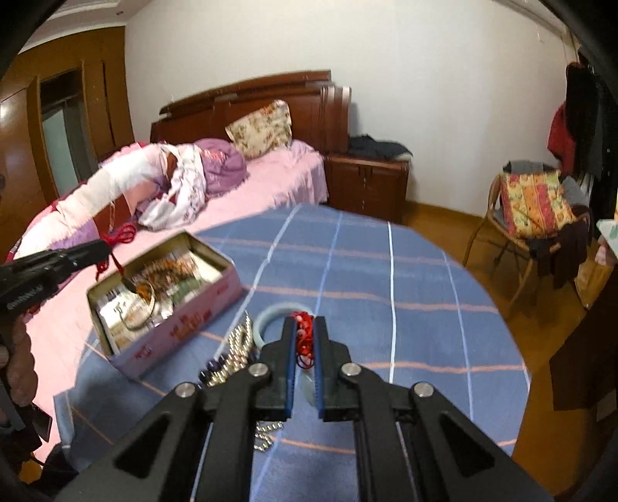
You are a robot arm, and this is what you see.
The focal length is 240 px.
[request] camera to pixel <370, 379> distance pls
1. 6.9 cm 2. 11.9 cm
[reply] 1
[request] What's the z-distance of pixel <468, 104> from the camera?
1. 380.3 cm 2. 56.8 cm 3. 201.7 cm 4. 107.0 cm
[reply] 4
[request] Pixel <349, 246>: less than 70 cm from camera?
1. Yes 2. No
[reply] 1
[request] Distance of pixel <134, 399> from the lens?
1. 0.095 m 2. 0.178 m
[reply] 2
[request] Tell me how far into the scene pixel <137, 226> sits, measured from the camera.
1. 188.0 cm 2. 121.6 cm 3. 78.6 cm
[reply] 3
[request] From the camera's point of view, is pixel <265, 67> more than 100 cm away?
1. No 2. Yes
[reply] 2
